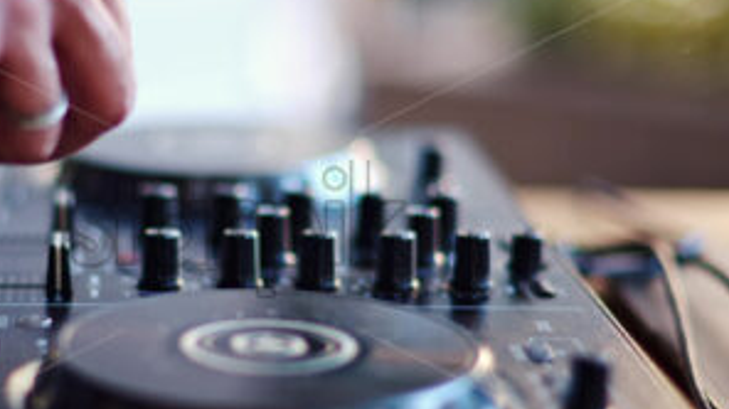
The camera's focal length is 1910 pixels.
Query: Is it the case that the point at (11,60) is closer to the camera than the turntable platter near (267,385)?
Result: No.
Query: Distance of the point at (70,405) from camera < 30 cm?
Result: No.
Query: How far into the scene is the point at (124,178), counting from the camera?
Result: About 78.8 cm.
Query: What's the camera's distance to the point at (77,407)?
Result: About 51.7 cm.
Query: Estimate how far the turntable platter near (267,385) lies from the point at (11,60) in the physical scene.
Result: About 16.2 cm.
